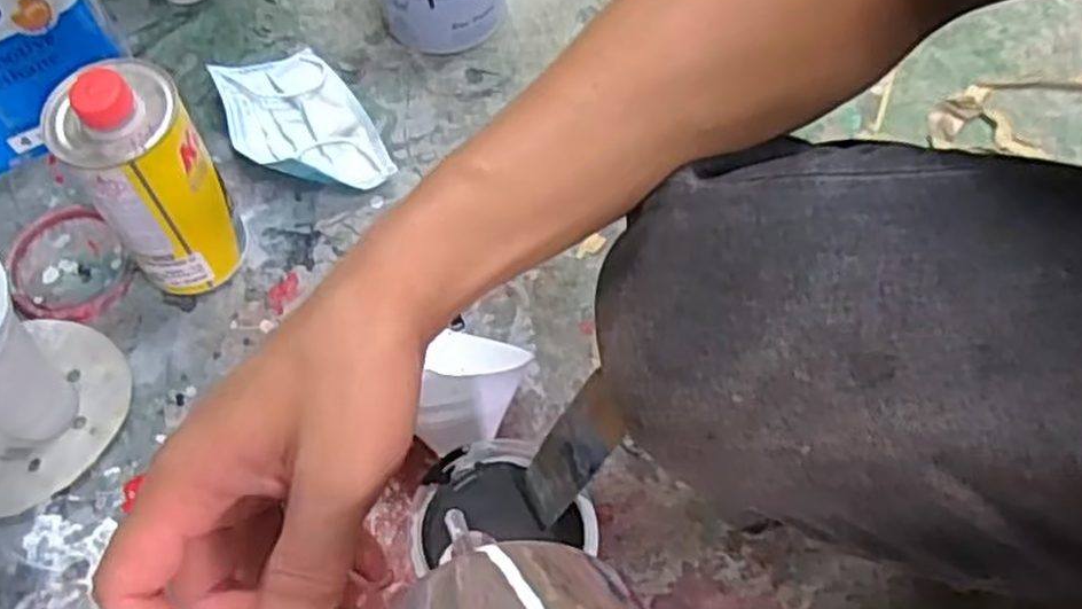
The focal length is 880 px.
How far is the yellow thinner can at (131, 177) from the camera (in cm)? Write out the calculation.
Edges: (72, 74), (231, 279)
Physical span ≈ 17.7 cm
Span in the image = √((231 − 72)² + (279 − 74)²) = 259 px
Depth = focal length × physical span / span in the image = 880 × 17.7 / 259 = 60.1 cm
